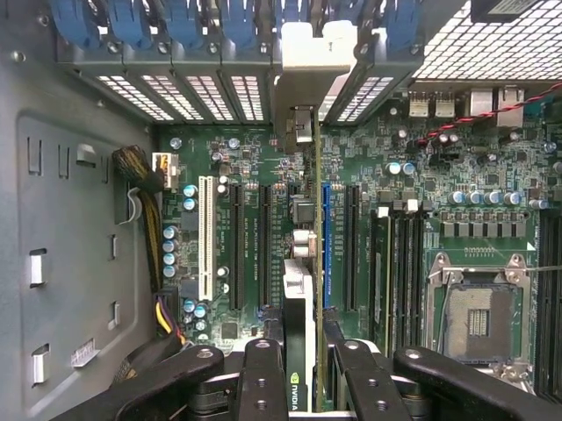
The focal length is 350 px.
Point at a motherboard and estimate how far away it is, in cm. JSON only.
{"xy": [432, 237], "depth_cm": 25.0}
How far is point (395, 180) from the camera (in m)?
0.249
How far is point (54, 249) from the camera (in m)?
0.141
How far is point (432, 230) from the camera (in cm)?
25.0
